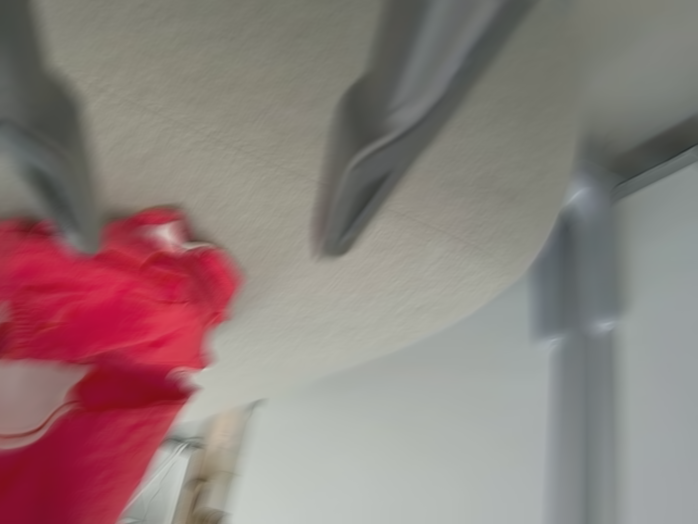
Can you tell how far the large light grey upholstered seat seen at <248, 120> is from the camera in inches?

11.6 inches.

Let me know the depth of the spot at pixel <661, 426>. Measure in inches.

20.7 inches.

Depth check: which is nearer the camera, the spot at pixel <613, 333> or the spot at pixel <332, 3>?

The spot at pixel <332, 3>.

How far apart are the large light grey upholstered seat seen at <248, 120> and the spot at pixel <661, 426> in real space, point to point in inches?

18.0 inches.

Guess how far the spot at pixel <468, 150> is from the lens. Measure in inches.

13.6 inches.

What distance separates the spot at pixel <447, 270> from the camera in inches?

14.6 inches.

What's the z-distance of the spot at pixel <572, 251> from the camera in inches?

26.9 inches.

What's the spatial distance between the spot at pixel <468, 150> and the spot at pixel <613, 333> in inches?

13.9 inches.

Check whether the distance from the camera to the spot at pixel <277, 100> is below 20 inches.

Yes.

